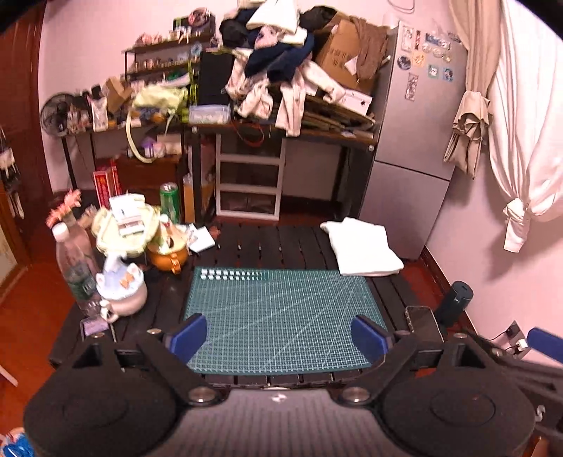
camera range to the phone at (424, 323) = 21.1 inches
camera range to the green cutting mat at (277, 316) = 21.6 inches
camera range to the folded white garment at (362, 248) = 29.1 inches
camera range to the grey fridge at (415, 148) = 44.6 inches
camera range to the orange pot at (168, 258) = 22.5 inches
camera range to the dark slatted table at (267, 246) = 29.3 inches
